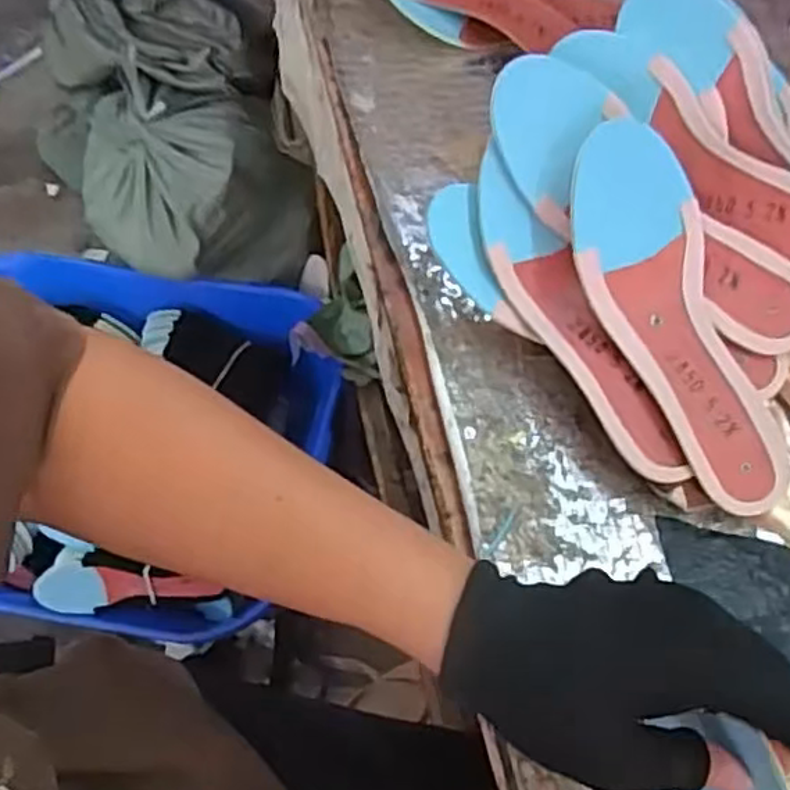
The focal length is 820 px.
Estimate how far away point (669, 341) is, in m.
0.408
